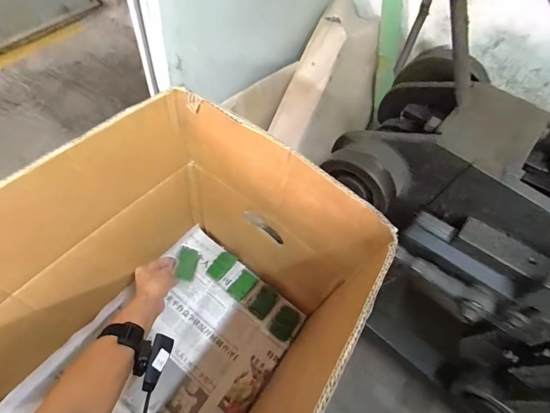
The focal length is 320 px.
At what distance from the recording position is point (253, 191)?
49.0 cm

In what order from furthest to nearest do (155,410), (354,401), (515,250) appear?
(354,401) > (155,410) > (515,250)

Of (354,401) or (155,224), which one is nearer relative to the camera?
(155,224)

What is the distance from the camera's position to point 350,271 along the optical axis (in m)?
0.45

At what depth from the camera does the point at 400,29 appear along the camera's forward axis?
897 mm

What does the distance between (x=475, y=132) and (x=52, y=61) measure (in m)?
1.79

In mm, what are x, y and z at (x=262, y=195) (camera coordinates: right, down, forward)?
(-21, -17, 479)

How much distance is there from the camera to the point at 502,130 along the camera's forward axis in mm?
515

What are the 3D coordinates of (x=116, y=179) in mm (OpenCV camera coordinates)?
(-221, -38, 427)

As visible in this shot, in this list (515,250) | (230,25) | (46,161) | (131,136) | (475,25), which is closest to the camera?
(46,161)

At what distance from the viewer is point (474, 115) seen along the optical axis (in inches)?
21.78

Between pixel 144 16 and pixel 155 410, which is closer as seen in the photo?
pixel 144 16

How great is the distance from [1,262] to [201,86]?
1.492 ft

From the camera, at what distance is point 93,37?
1.51 metres

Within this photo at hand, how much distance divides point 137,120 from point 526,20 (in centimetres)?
90.9

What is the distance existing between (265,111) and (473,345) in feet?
2.29

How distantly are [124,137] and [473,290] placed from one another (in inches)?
20.01

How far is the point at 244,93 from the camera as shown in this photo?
77.0 cm

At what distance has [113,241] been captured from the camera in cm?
50.5

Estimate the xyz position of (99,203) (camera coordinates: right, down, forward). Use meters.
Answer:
(-0.246, -0.004, 0.430)

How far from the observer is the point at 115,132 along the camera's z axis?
37.0cm

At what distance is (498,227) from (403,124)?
0.23 meters

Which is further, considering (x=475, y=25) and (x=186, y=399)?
(x=475, y=25)
